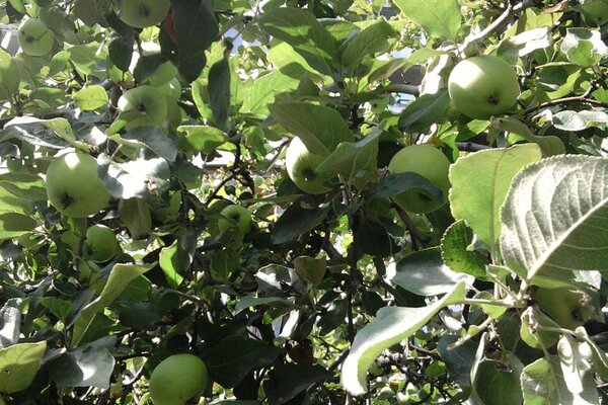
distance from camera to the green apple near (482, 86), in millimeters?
roughly 849mm
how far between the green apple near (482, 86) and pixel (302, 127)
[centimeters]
roughly 17.0cm
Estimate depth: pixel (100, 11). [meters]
roughly 0.924m
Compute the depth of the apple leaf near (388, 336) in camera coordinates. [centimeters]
roughly 58.2cm
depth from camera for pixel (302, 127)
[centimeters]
roughly 81.8cm
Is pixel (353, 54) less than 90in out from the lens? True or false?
true
